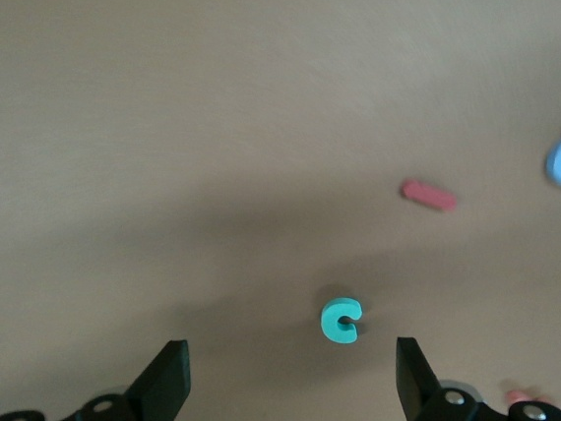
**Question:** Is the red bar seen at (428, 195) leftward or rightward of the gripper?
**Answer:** right

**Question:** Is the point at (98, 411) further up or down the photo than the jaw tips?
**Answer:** Down.

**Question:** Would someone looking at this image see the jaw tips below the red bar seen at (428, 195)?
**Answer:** Yes.

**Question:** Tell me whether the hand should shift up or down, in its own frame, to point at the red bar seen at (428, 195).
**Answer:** Up.

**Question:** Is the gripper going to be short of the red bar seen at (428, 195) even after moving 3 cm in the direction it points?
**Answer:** Yes.

